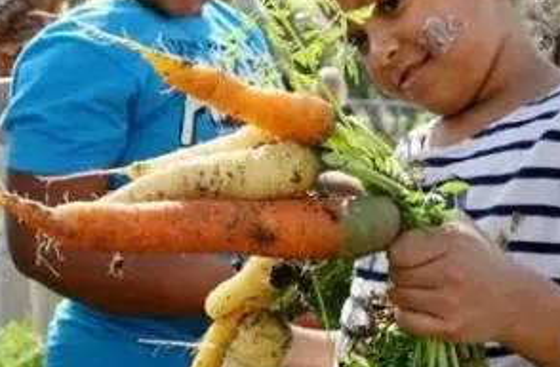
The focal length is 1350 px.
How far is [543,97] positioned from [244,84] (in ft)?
1.31

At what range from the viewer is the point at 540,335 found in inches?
55.7

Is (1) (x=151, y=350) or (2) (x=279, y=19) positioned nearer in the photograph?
(2) (x=279, y=19)

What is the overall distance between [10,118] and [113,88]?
17 centimetres

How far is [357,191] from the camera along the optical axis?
1.41 meters

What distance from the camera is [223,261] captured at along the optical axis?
6.71 ft

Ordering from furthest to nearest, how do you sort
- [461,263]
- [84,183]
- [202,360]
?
[84,183], [202,360], [461,263]

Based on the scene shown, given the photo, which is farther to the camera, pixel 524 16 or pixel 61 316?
pixel 61 316

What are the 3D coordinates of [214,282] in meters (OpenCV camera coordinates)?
(-0.10, 0.15, 2.01)

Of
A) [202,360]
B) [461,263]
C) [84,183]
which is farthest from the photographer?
[84,183]

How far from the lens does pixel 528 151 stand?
1.57 m

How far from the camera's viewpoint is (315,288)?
63.0 inches

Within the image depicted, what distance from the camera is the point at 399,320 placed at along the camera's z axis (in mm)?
1383

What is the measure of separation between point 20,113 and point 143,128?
0.19m

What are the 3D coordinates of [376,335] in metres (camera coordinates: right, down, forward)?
(0.11, 0.17, 1.49)

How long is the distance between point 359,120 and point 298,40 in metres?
0.11

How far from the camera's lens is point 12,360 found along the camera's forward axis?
146 inches

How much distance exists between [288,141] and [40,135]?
73 centimetres

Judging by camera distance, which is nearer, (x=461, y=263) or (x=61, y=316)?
(x=461, y=263)

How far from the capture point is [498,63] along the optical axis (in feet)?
5.48

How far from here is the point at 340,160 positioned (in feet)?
4.53

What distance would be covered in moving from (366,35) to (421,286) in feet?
1.34

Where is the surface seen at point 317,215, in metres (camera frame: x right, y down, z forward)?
(0.04, 0.03, 1.34)
